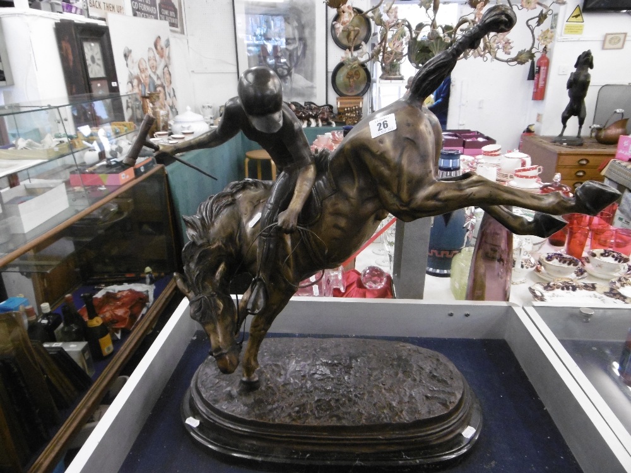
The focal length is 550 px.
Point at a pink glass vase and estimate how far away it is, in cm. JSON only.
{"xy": [491, 263], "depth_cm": 125.6}
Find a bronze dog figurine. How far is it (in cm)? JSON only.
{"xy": [577, 93], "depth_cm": 236.1}
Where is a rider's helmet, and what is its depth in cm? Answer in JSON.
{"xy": [262, 98], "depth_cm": 77.7}
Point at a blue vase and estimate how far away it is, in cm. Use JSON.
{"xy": [448, 224], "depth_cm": 140.1}
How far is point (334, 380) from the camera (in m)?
1.018
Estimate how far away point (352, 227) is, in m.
0.893
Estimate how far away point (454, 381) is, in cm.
100.9
